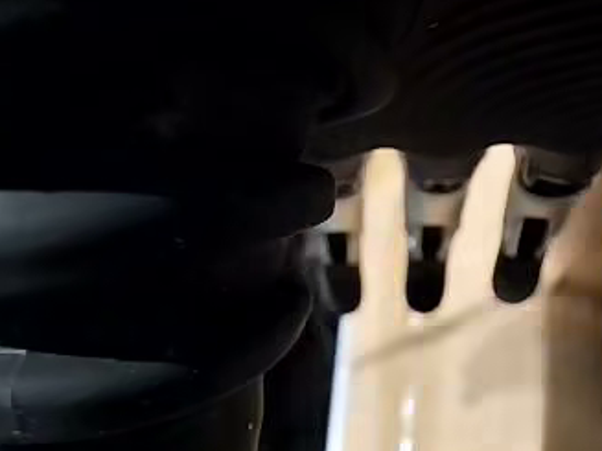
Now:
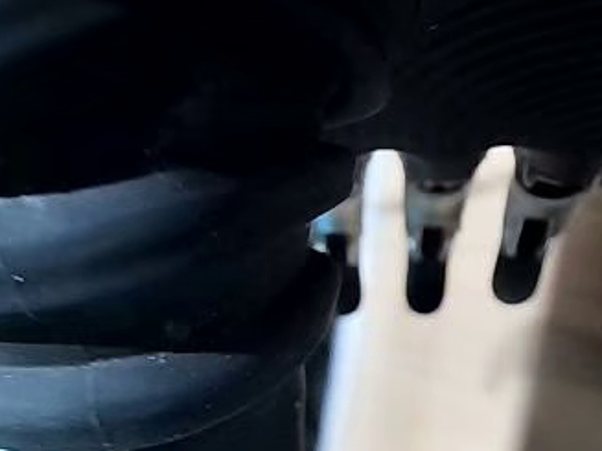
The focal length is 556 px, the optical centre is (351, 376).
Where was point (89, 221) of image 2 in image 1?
on the gripper
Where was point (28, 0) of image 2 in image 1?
on the gripper
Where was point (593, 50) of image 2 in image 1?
on the gripper
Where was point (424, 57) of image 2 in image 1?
on the gripper
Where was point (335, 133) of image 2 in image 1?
on the gripper
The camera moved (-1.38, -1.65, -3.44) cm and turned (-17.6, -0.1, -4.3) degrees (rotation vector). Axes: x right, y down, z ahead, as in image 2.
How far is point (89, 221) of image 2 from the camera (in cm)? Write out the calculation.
In image 1: it moves with the camera, so can't triangulate
Depth by eye ≈ 5.7 cm
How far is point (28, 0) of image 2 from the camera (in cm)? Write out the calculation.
In image 1: it moves with the camera, so can't triangulate
Depth by eye ≈ 4.4 cm
